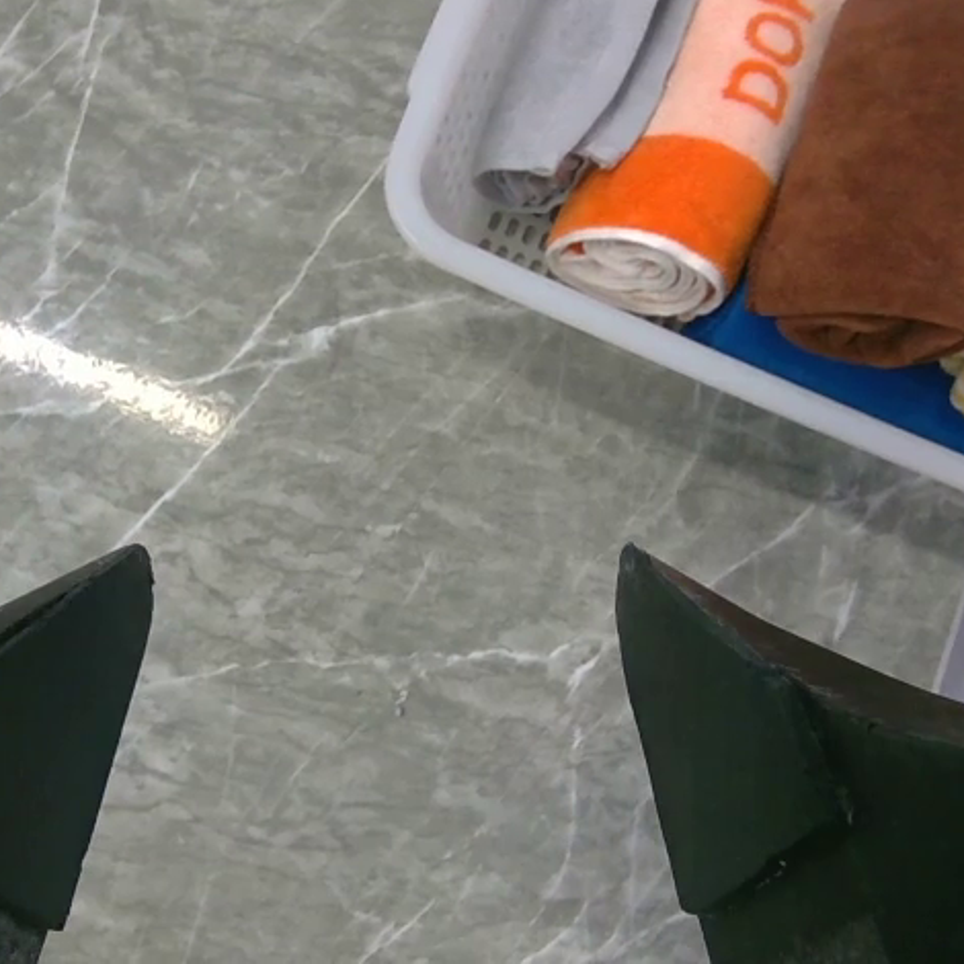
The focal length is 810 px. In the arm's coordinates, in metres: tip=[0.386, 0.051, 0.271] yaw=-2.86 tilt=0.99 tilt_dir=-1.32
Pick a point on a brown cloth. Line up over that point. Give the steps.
Brown cloth: at (876, 251)
Going straight down, the gripper lands at: (372, 561)
Offset right in the image ≈ 0.190 m
Offset up in the image ≈ 0.119 m
Image right, in the arm's axes = (cos(yaw), sin(yaw)) = (cos(-2.86), sin(-2.86)) = (-0.961, -0.278)
Image up, in the arm's axes = (-sin(yaw), cos(yaw)) = (0.278, -0.961)
Move = offset right × image right + offset up × image up = 0.190 × (-0.961, -0.278) + 0.119 × (0.278, -0.961) = (-0.150, -0.167) m
New position = tip + move = (0.386, 0.051) + (-0.150, -0.167) = (0.236, -0.116) m
Length of the move = √((-0.150)² + (-0.167)²) = 0.224 m
Lined up before moving (within 0.02 m)? 0.224 ≥ 0.02, so no
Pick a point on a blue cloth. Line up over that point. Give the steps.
Blue cloth: at (909, 398)
Going straight down, the gripper lands at: (372, 561)
Offset right in the image ≈ 0.244 m
Offset up in the image ≈ 0.075 m
Image right, in the arm's axes = (cos(yaw), sin(yaw)) = (cos(-2.86), sin(-2.86)) = (-0.961, -0.278)
Image up, in the arm's axes = (-sin(yaw), cos(yaw)) = (0.278, -0.961)
Move = offset right × image right + offset up × image up = 0.244 × (-0.961, -0.278) + 0.075 × (0.278, -0.961) = (-0.214, -0.140) m
New position = tip + move = (0.386, 0.051) + (-0.214, -0.140) = (0.172, -0.089) m
Length of the move = √((-0.214)² + (-0.140)²) = 0.256 m
Lined up before moving (within 0.02 m)? 0.256 ≥ 0.02, so no
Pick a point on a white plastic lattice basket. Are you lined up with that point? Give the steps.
White plastic lattice basket: at (425, 193)
Going straight down, the gripper lands at: (372, 561)
Offset right in the image ≈ 0.019 m
Offset up in the image ≈ 0.150 m
Image right, in the arm's axes = (cos(yaw), sin(yaw)) = (cos(-2.86), sin(-2.86)) = (-0.961, -0.278)
Image up, in the arm's axes = (-sin(yaw), cos(yaw)) = (0.278, -0.961)
Move = offset right × image right + offset up × image up = 0.019 × (-0.961, -0.278) + 0.150 × (0.278, -0.961) = (0.023, -0.149) m
New position = tip + move = (0.386, 0.051) + (0.023, -0.149) = (0.409, -0.098) m
Length of the move = √(0.023² + (-0.149)²) = 0.151 m
Lined up (within 0.02 m)? 0.151 ≥ 0.02, so no
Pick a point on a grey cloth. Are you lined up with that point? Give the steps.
Grey cloth: at (593, 56)
Going straight down, the gripper lands at: (372, 561)
Offset right in the image ≈ 0.097 m
Offset up in the image ≈ 0.228 m
Image right, in the arm's axes = (cos(yaw), sin(yaw)) = (cos(-2.86), sin(-2.86)) = (-0.961, -0.278)
Image up, in the arm's axes = (-sin(yaw), cos(yaw)) = (0.278, -0.961)
Move = offset right × image right + offset up × image up = 0.097 × (-0.961, -0.278) + 0.228 × (0.278, -0.961) = (-0.030, -0.246) m
New position = tip + move = (0.386, 0.051) + (-0.030, -0.246) = (0.356, -0.195) m
Length of the move = √((-0.030)² + (-0.246)²) = 0.248 m
Lined up (within 0.02 m)? 0.248 ≥ 0.02, so no
